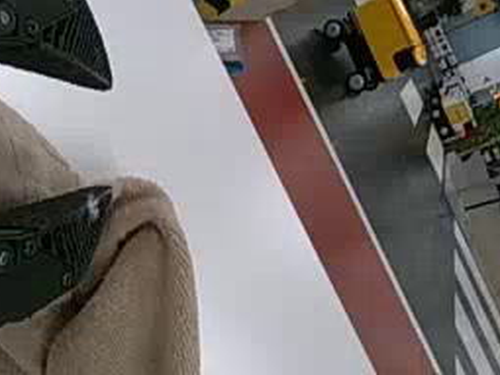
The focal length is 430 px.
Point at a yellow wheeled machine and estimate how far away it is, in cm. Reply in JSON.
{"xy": [379, 34], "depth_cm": 375.5}
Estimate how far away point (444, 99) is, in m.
8.311
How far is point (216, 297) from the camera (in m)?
0.337
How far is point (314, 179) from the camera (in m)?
2.660
